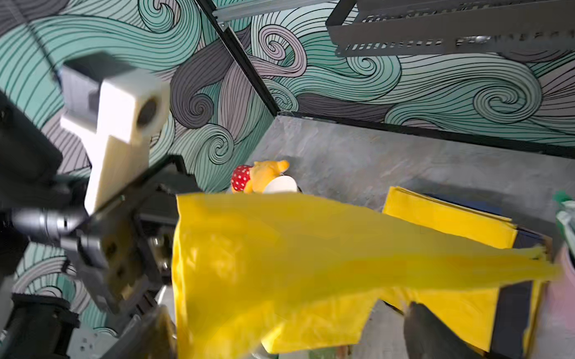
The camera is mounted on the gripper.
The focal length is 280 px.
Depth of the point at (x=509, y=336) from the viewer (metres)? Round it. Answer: About 0.44 metres.
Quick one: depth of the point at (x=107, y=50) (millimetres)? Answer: Roughly 667 millimetres from the viewpoint.
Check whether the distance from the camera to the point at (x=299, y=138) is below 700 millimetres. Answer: no
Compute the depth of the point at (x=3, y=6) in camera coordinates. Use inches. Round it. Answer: Maybe 21 inches.
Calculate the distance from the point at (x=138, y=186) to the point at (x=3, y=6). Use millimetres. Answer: Best guess: 651 millimetres.
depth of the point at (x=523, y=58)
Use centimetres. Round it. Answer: Maybe 50 centimetres.
